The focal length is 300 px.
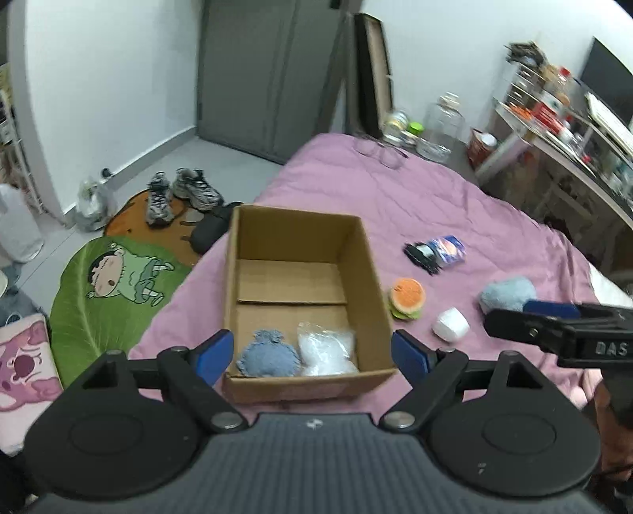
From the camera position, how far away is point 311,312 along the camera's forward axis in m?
0.375

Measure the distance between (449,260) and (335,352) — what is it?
0.284 m

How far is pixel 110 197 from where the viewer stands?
38.16 inches

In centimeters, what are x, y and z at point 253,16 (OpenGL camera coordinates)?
(-27.2, 112.8, -97.0)

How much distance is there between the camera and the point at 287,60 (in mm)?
1096

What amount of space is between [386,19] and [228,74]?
81.6 centimetres

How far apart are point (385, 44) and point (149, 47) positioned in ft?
3.274

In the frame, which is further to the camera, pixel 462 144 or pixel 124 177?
pixel 124 177

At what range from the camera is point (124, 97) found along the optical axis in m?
0.914

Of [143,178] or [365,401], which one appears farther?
[143,178]

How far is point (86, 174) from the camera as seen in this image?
36.48 inches

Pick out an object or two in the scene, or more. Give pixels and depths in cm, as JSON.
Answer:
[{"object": "cardboard box", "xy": [359, 283], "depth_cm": 35.3}, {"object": "denim pouch", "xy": [269, 356], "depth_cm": 31.3}]

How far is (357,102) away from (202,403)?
915 mm

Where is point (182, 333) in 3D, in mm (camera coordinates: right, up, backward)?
(-153, -81, -317)

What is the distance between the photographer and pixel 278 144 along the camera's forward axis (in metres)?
1.421

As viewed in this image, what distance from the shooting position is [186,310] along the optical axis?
0.339m

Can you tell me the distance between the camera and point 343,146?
68.2cm
